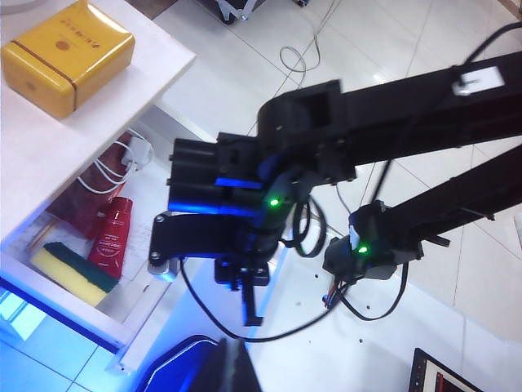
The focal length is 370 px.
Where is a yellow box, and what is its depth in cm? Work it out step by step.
Position in the image: (67, 55)
Opposite edges: (20, 94), (110, 18)
Size in pixels = √((110 - 20)² + (94 - 18)²) = 118 px
Real size ≈ 14.4 cm
Distance from the camera = focal length · real size / size in pixels = 370 · 14.4 / 118 = 45.2 cm
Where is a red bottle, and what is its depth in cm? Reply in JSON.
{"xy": [112, 237], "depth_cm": 56.5}
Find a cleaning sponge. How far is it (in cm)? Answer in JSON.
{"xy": [76, 266], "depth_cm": 49.1}
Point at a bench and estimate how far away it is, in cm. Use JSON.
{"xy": [50, 139], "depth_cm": 44.0}
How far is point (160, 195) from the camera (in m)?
0.652
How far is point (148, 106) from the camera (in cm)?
53.7
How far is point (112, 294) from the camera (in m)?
0.553
